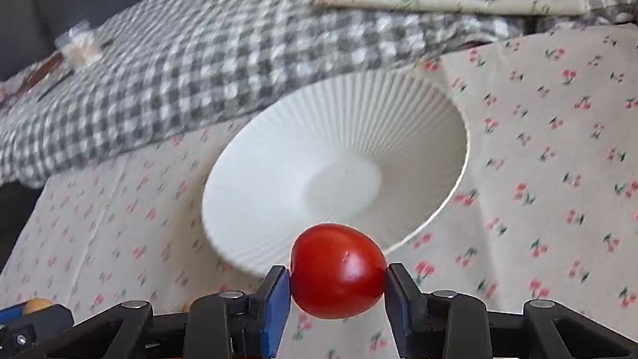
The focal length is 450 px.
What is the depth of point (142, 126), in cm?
53.5
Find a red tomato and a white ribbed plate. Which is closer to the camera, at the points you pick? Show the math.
Red tomato: at (338, 268), depth ~ 13.1 cm
White ribbed plate: at (371, 152), depth ~ 37.8 cm
Depths: 13.1 < 37.8
Closer: red tomato
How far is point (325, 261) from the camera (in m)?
0.132
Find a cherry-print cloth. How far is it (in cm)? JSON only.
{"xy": [604, 195], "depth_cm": 27.0}
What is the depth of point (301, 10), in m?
0.534
